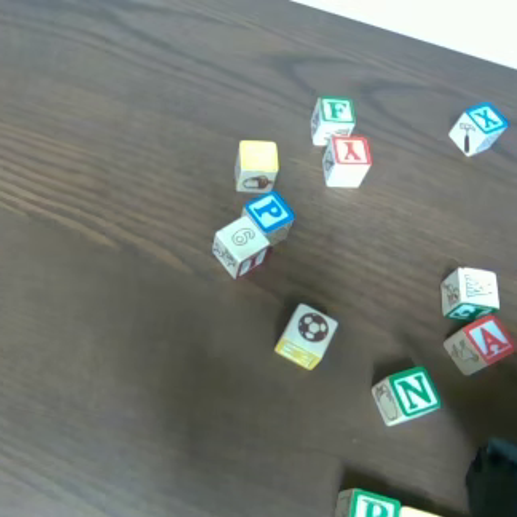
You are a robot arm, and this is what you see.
Relative to my gripper, is the pale block near [241, 244] on the left or the right? Tell me briefly. Right, that's it.
Find the left/right offset of the plain-sided block near [308, 334] relative to the tips of the gripper. Tell me briefly. Should be 6.7 cm to the right.
Forward gap along the gripper's pointing direction between gripper tips and the plain-sided block near [308, 334]? Tell me briefly. About 23.4 cm, forward only.
